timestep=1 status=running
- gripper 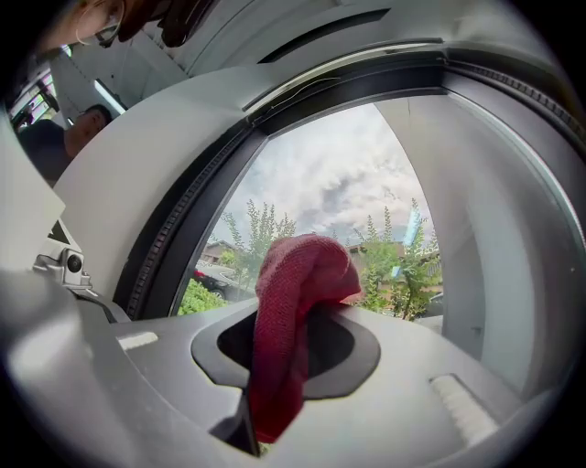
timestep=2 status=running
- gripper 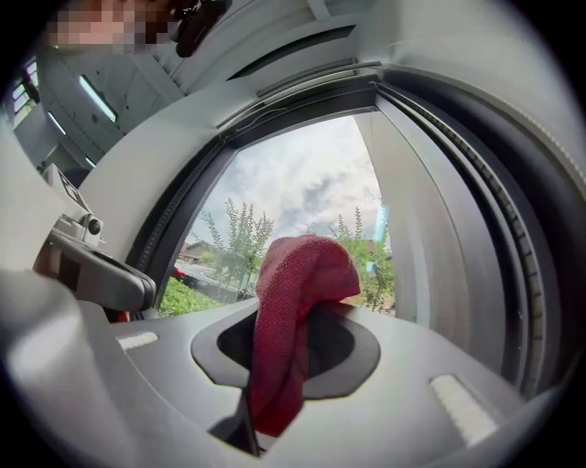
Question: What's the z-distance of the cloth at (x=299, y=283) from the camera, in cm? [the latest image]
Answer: 6.6 centimeters

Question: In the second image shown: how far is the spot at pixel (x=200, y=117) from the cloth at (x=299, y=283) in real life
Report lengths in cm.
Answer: 80.6 centimeters

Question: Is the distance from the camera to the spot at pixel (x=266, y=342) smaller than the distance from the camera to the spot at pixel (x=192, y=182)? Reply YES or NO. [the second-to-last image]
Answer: YES

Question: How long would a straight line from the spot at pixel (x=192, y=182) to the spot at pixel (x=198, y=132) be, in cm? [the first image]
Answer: 18.1 centimeters

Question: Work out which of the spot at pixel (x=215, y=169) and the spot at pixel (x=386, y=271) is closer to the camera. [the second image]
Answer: the spot at pixel (x=215, y=169)

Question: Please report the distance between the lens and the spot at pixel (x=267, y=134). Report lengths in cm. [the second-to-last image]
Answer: 49.5 centimeters

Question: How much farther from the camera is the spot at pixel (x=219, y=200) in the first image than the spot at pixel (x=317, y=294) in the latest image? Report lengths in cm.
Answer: 26.6 centimeters

